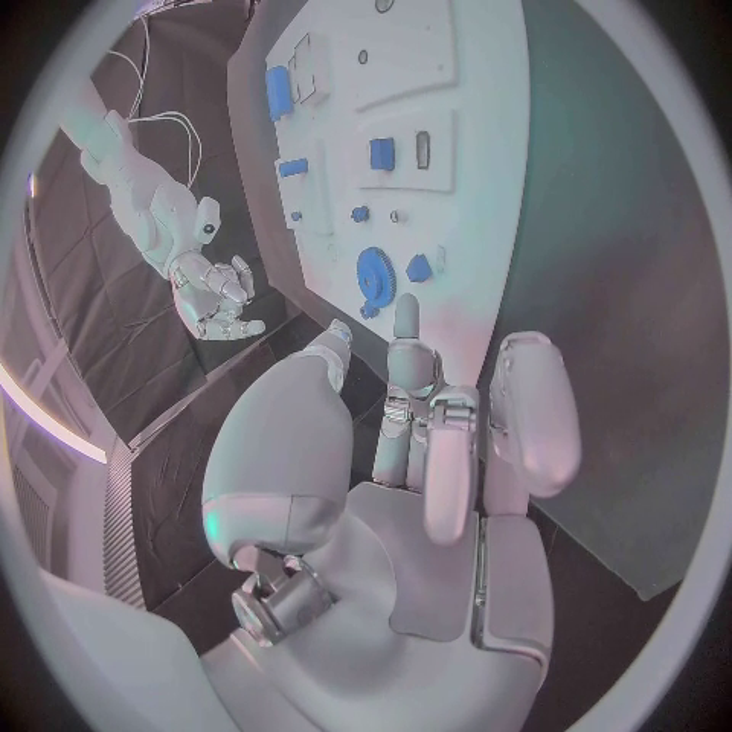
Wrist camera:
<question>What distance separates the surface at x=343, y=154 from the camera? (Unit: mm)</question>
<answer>182</answer>
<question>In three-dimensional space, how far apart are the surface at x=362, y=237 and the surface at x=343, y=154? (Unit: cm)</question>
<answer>8.2</answer>
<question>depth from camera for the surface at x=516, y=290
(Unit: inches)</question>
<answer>5.3</answer>
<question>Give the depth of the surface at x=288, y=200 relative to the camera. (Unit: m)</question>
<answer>0.291</answer>
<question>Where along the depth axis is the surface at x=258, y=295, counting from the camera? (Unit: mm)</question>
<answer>1188</answer>
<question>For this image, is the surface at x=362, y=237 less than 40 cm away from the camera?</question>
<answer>Yes.</answer>
